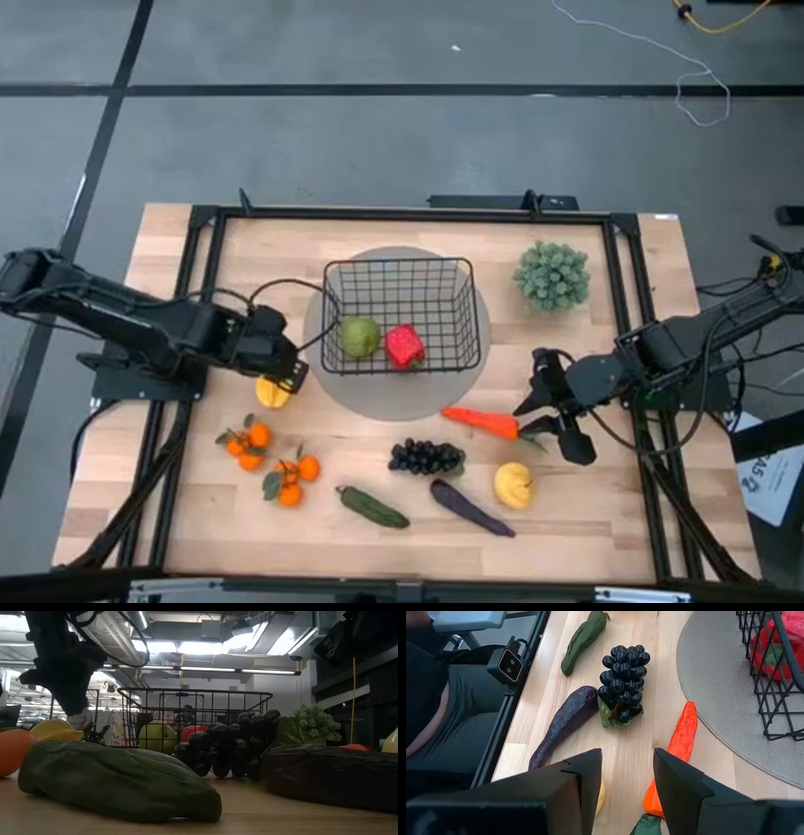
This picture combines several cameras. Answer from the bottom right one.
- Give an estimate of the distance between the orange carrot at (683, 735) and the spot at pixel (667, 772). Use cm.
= 16.9
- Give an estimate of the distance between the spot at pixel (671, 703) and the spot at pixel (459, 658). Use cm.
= 70.2
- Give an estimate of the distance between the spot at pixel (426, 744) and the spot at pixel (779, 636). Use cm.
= 69.6
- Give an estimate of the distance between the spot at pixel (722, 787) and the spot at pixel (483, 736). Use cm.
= 55.2
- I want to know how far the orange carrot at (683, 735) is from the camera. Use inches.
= 9.4
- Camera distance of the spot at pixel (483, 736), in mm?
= 498
